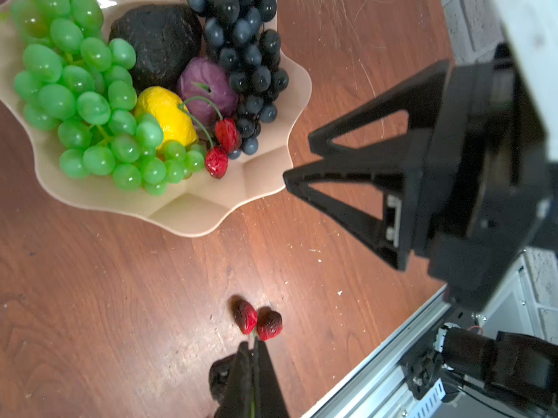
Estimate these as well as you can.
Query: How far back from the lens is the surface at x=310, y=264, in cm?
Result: The surface at x=310, y=264 has a depth from the camera of 31.9 centimeters.
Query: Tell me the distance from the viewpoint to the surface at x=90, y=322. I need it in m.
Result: The z-distance from the camera to the surface at x=90, y=322 is 0.194 meters.
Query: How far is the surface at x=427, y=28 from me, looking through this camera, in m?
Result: The surface at x=427, y=28 appears at a camera distance of 0.472 meters.
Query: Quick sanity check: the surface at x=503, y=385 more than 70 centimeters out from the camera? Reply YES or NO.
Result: NO
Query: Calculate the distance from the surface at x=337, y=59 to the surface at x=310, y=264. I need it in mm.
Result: As the crow flies, the surface at x=337, y=59 to the surface at x=310, y=264 is 279 millimeters.
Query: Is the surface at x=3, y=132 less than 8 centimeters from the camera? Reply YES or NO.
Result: NO
